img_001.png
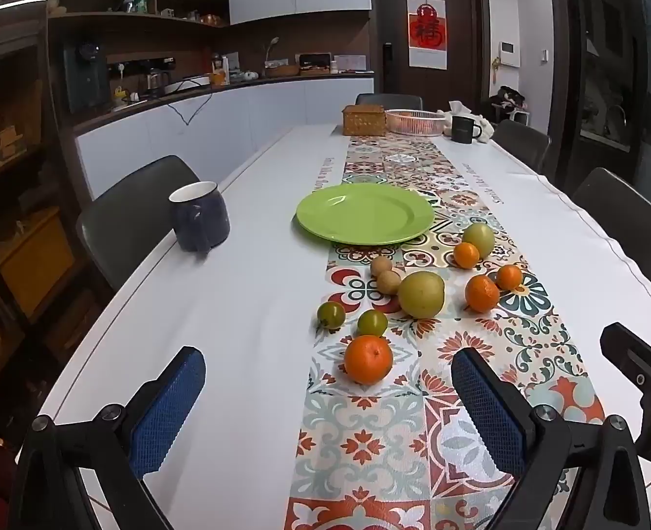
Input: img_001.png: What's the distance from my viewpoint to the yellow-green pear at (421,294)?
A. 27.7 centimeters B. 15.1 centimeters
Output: A.
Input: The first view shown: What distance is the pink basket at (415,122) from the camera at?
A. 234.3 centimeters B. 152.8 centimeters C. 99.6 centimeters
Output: C.
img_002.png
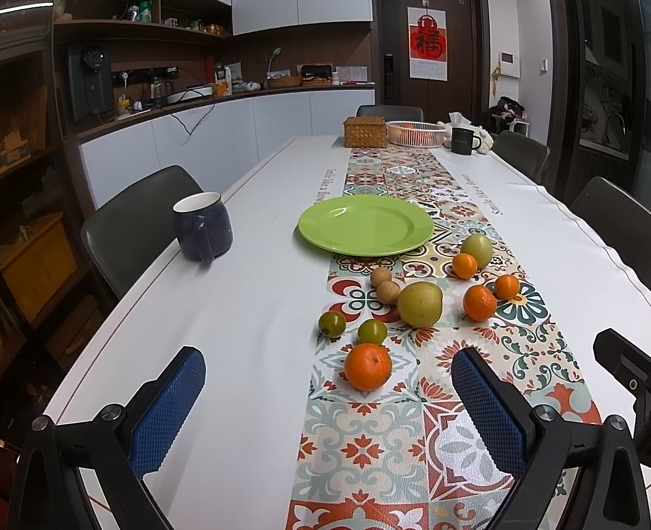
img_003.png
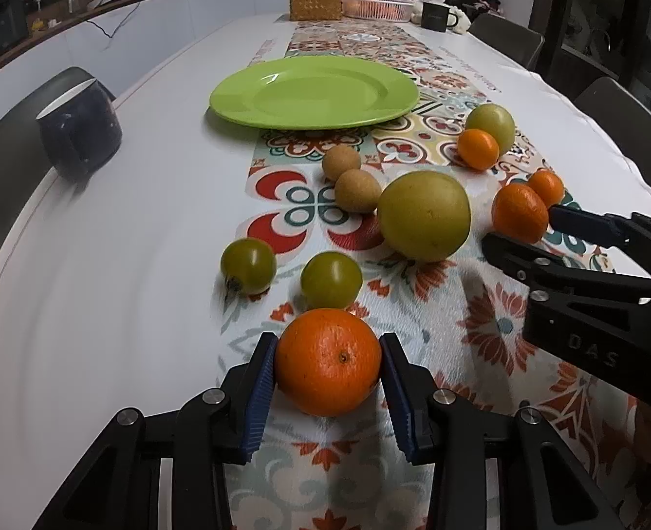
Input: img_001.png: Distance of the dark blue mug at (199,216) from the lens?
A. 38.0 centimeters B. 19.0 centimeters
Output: A.
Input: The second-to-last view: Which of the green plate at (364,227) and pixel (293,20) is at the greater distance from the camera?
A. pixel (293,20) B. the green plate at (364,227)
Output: A.
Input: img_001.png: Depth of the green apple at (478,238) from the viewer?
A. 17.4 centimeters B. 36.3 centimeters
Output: B.
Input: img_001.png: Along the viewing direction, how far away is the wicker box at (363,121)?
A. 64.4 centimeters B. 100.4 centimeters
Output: B.
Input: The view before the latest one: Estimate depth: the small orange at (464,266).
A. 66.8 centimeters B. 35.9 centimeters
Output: B.
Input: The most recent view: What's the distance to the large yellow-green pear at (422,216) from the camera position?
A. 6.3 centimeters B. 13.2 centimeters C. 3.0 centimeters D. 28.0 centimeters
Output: B.
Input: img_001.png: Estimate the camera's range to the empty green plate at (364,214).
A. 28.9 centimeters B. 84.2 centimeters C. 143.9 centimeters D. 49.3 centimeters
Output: D.
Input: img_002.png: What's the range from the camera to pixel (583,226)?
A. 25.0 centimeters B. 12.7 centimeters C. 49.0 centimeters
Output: C.
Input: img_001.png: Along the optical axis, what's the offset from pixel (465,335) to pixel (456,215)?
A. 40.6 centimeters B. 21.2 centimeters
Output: B.
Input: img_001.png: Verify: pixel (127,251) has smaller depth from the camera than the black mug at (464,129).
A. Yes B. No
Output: A.
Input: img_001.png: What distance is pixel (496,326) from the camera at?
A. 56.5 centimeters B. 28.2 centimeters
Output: B.
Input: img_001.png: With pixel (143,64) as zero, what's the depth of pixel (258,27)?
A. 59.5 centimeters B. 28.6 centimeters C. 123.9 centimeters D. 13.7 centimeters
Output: A.
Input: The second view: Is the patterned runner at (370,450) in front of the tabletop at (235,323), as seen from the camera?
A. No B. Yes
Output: B.
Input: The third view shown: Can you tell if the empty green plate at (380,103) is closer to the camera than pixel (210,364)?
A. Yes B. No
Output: B.
